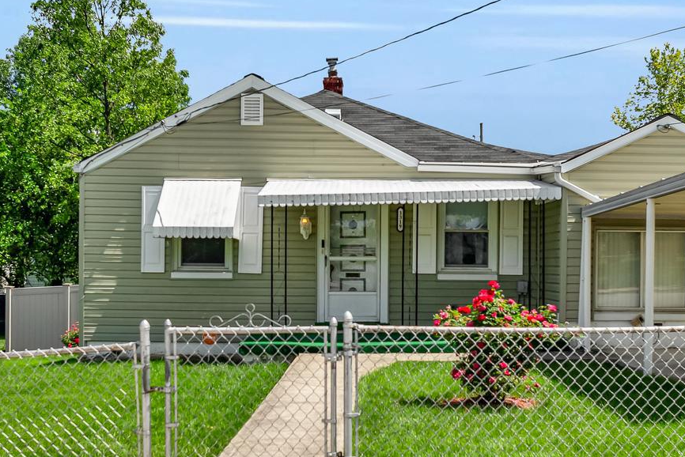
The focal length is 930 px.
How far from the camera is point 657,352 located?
42.2ft

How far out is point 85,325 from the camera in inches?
611

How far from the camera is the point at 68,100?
87.1 feet

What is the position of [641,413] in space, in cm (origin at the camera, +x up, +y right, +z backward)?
(-177, 286, -874)

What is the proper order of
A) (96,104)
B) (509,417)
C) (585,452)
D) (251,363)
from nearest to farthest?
(585,452) < (509,417) < (251,363) < (96,104)

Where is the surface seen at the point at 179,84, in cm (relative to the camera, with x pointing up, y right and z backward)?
(449, -506, -2928)

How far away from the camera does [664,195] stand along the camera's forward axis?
11208mm

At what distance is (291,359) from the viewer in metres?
13.7

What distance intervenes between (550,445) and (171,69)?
2252 centimetres

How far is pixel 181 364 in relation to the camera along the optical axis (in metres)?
13.7

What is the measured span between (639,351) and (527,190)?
2.99 m

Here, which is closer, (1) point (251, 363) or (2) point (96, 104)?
(1) point (251, 363)

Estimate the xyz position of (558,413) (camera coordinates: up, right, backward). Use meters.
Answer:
(-1.65, 1.92, -8.16)

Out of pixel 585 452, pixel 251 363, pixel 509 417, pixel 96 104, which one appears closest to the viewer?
pixel 585 452

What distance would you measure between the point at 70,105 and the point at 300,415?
19.8 m

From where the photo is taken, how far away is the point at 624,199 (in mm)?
12228

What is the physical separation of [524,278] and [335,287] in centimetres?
321

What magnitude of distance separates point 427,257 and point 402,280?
0.58 meters

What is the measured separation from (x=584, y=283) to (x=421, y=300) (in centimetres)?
282

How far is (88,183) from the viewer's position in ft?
51.4

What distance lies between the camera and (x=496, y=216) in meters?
15.8

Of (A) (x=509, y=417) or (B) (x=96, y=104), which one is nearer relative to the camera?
(A) (x=509, y=417)

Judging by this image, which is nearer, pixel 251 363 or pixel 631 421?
pixel 631 421
